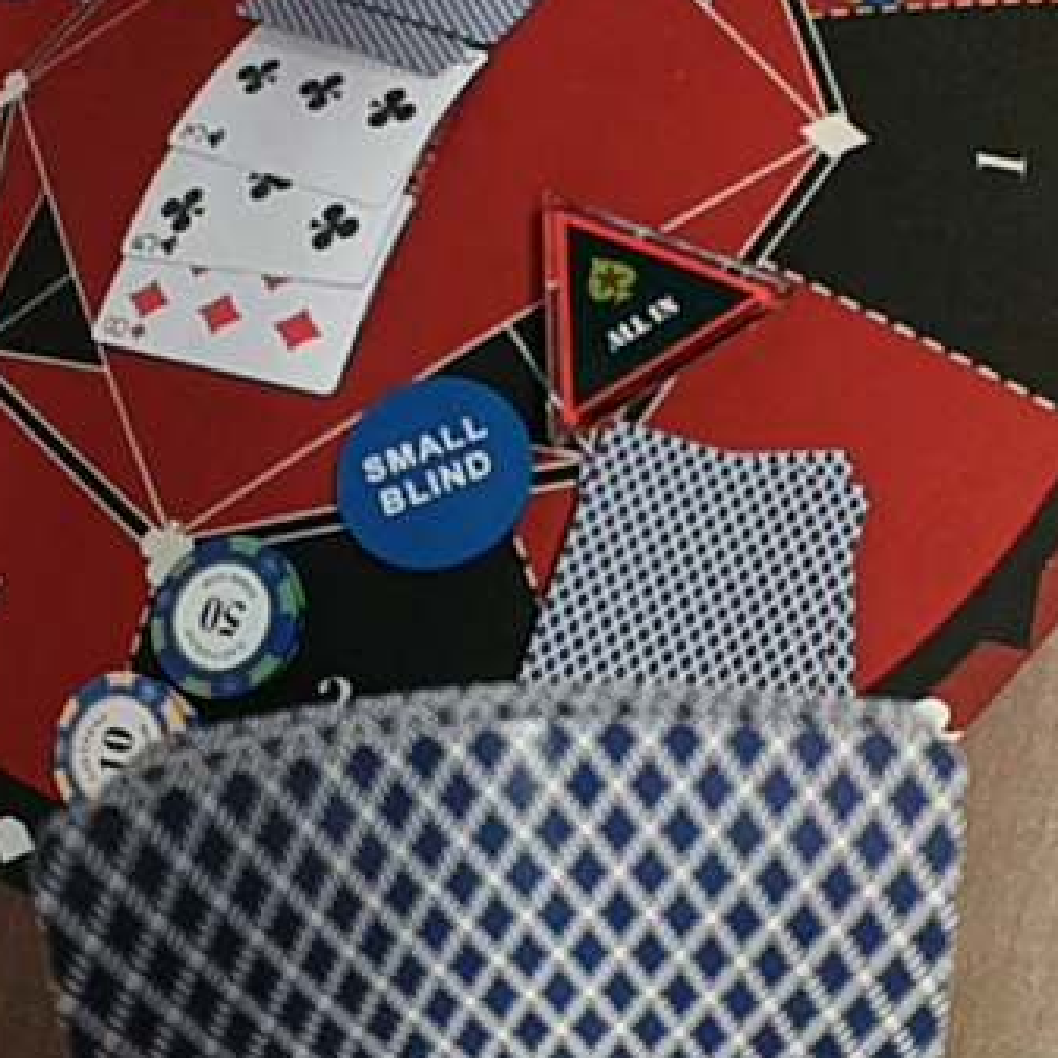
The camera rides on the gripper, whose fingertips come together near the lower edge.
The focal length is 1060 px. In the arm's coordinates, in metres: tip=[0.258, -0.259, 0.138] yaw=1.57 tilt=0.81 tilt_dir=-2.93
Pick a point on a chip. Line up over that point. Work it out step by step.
Chip: at (231, 606)
Where the gripper would land: (552, 1054)
Gap right in the image ~ -0.104 m
Gap up in the image ~ 0.081 m
Image right, in the arm's axes = (cos(yaw), sin(yaw)) = (cos(1.57), sin(1.57)) = (0.001, 1.000)
Image up, in the arm's axes = (-sin(yaw), cos(yaw)) = (-1.000, 0.001)
Move = gap right * image right + gap up * image up = -0.104 * (0.001, 1.000) + 0.081 * (-1.000, 0.001) = (-0.081, -0.104) m
Target = tip + move = (0.258, -0.259) + (-0.081, -0.104) = (0.177, -0.363) m
Distance to move = sqrt((-0.081)**2 + (-0.104)**2) = 0.132 m
Lined up before the move (within 0.02 m)? 0.132 >= 0.02, so no
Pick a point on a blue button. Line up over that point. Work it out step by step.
Blue button: at (439, 458)
Where the gripper would land: (552, 1054)
Gap right in the image ~ -0.054 m
Gap up in the image ~ 0.116 m
Image right, in the arm's axes = (cos(yaw), sin(yaw)) = (cos(1.57), sin(1.57)) = (0.001, 1.000)
Image up, in the arm's axes = (-sin(yaw), cos(yaw)) = (-1.000, 0.001)
Move = gap right * image right + gap up * image up = -0.054 * (0.001, 1.000) + 0.116 * (-1.000, 0.001) = (-0.116, -0.054) m
Target = tip + move = (0.258, -0.259) + (-0.116, -0.054) = (0.142, -0.313) m
Distance to move = sqrt((-0.116)**2 + (-0.054)**2) = 0.128 m
Lined up before the move (within 0.02 m)? 0.128 >= 0.02, so no
